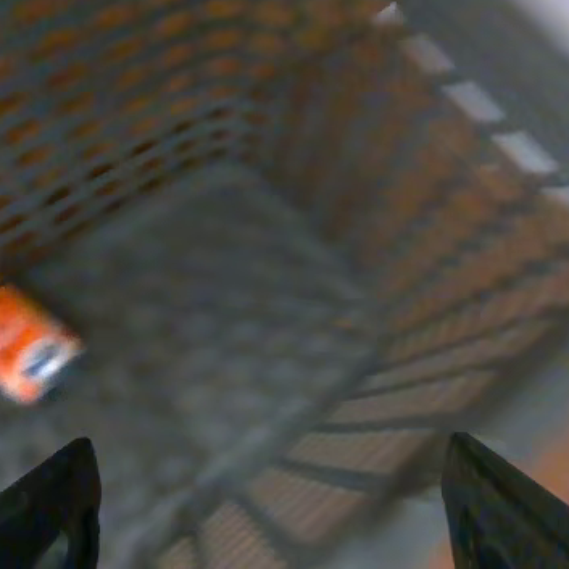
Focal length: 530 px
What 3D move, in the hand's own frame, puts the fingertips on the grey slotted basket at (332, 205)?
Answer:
Go 4.4 cm right, 5.7 cm down and 32.6 cm forward.
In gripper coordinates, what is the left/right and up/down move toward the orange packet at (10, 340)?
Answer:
In the gripper frame, pointing the fingers straight at the orange packet at (10, 340) calls for a shift of 18.7 cm left and 12.8 cm down.
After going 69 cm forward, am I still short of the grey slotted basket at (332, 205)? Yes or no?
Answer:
No
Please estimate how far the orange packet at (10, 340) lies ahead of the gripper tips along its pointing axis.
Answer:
Still 24.0 cm.
